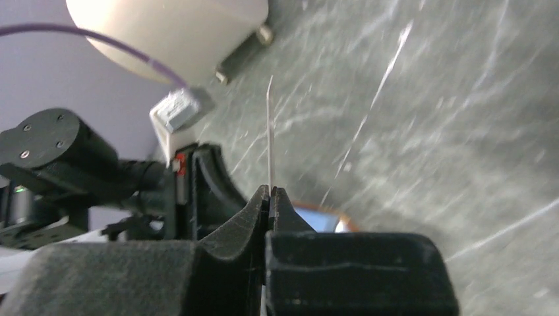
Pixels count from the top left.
farthest of the point at x=491, y=223 and the point at x=392, y=149: The point at x=392, y=149
viewer distance to the point at x=460, y=251: 26 cm
foreground pick, the point at x=80, y=101 vs the point at x=160, y=56: The point at x=160, y=56
distance between the point at x=392, y=149 and the point at x=460, y=251: 12 cm
the point at x=544, y=31 → the point at x=160, y=56 length: 44 cm
depth to the point at x=544, y=31: 24 cm
